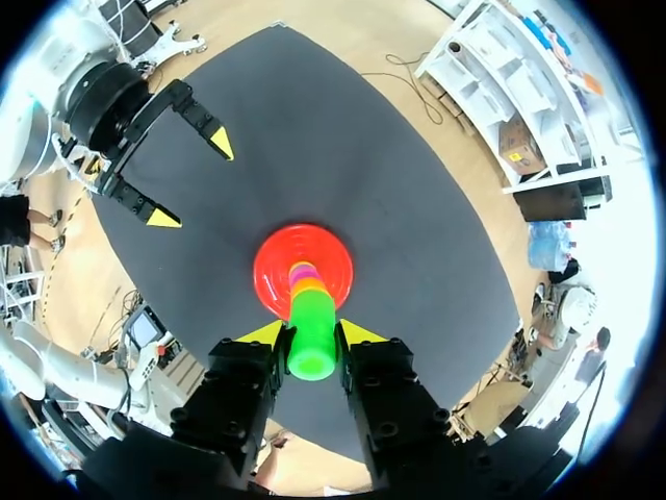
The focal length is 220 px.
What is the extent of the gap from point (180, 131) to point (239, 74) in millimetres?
179

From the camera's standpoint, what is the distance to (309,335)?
89 millimetres

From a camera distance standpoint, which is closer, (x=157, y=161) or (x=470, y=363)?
(x=157, y=161)

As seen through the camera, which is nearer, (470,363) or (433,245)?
(433,245)

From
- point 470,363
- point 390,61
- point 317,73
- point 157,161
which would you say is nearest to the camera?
point 157,161

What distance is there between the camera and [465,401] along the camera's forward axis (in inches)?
46.45

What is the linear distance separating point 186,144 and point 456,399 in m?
0.969

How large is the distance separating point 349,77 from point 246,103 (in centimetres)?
22.6

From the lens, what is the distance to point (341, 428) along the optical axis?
41.1 centimetres

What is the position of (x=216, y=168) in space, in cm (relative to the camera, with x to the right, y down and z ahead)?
(-19.1, -13.9, 36.0)

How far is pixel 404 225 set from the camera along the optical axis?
401mm

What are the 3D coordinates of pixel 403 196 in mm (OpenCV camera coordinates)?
(160, -91, 398)

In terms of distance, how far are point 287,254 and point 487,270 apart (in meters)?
0.478

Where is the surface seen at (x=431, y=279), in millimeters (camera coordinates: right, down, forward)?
(231, 75, 412)

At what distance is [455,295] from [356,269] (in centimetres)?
25.2

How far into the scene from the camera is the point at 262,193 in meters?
0.372

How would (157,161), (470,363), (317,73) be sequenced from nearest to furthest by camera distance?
1. (157,161)
2. (317,73)
3. (470,363)

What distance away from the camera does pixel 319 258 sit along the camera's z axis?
14.26 inches

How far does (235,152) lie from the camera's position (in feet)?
1.190

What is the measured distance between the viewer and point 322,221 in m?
0.384

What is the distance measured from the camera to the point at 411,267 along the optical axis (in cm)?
40.6

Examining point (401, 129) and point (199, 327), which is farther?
point (401, 129)

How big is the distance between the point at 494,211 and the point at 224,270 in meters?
1.672
